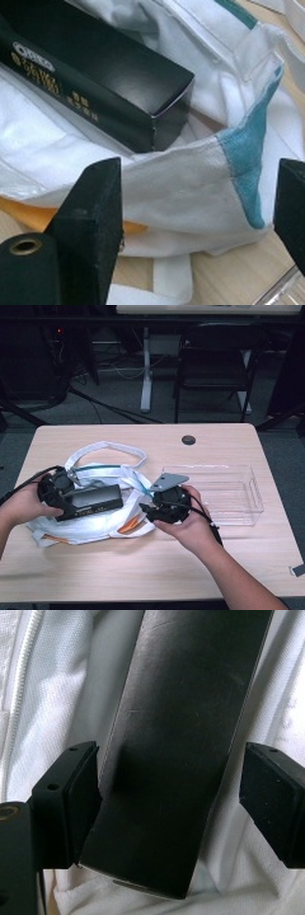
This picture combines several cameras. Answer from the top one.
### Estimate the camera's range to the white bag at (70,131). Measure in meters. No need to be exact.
About 0.25 m.

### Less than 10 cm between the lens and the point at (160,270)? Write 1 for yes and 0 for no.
0

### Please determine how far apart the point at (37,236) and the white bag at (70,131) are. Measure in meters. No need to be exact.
Around 0.19 m.

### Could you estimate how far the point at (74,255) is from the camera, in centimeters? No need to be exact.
Maybe 7 cm.

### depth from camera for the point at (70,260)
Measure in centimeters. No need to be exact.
I'd estimate 7 cm.

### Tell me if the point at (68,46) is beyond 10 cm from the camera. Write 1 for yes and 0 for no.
1

